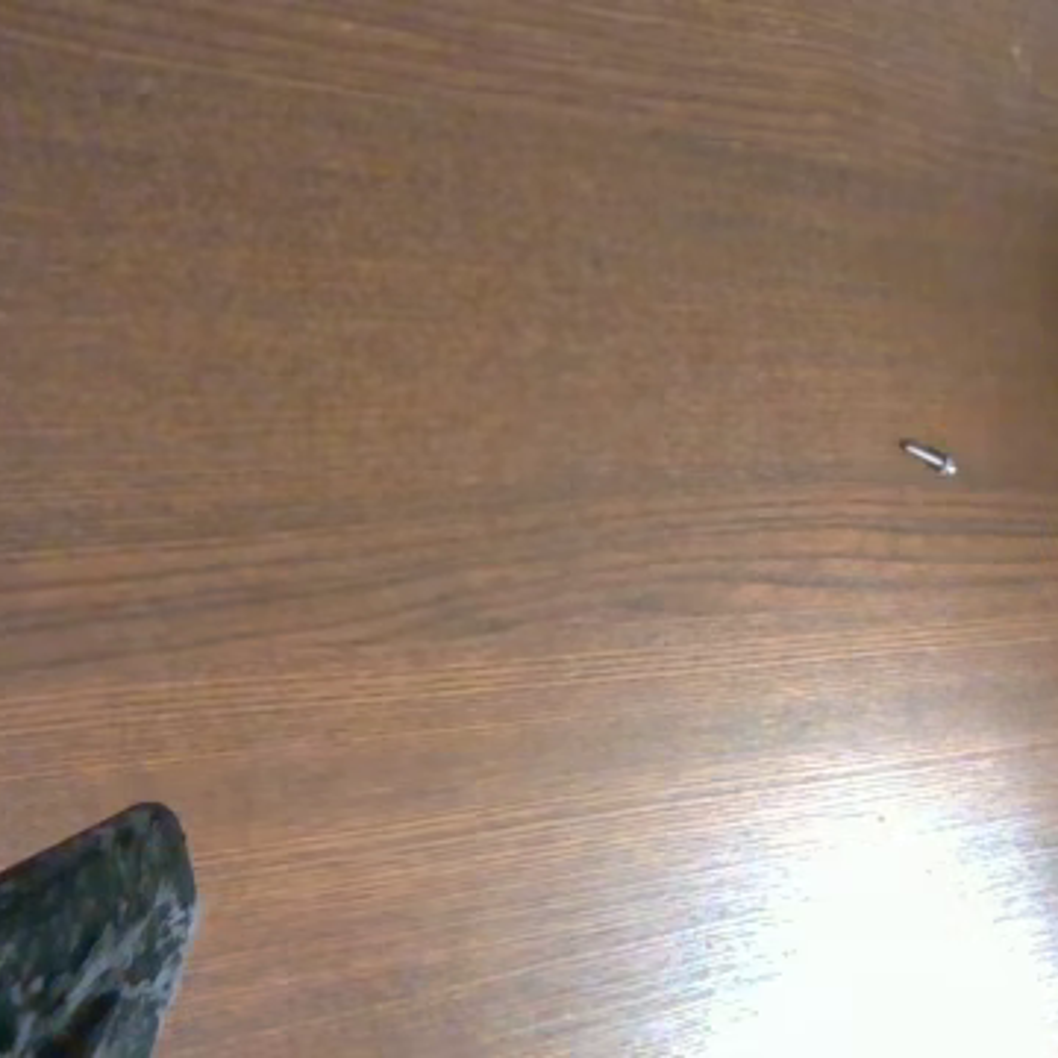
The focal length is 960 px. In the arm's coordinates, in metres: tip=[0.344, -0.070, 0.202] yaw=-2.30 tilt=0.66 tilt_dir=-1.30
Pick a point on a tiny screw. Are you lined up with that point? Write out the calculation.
Tiny screw: at (921, 454)
Spot straight below the gripper: (395, 692)
Offset right in the image: about 0.198 m
Offset up in the image: about 0.088 m
Image right, in the arm's axes = (cos(yaw), sin(yaw)) = (cos(-2.30), sin(-2.30)) = (-0.666, -0.746)
Image up, in the arm's axes = (-sin(yaw), cos(yaw)) = (0.746, -0.666)
Move = offset right * image right + offset up * image up = 0.198 * (-0.666, -0.746) + 0.088 * (0.746, -0.666) = (-0.066, -0.206) m
Goal = tip + move = (0.344, -0.070) + (-0.066, -0.206) = (0.278, -0.276) m
Length of the move = sqrt((-0.066)^2 + (-0.206)^2) = 0.216 m
Lined up (within 0.02 m)? 0.216 >= 0.02, so no
